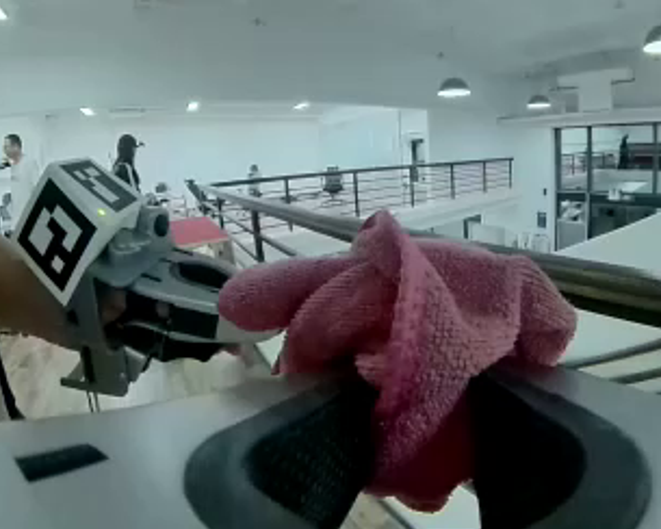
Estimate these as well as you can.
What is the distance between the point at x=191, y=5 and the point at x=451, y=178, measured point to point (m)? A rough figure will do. 5.81 meters
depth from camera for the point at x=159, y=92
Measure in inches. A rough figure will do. 169 inches
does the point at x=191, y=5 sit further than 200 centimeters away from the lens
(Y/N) Y
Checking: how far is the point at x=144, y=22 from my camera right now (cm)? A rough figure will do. 359 centimeters
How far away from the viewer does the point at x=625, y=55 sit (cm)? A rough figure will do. 372 centimeters
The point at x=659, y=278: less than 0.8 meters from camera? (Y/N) Y
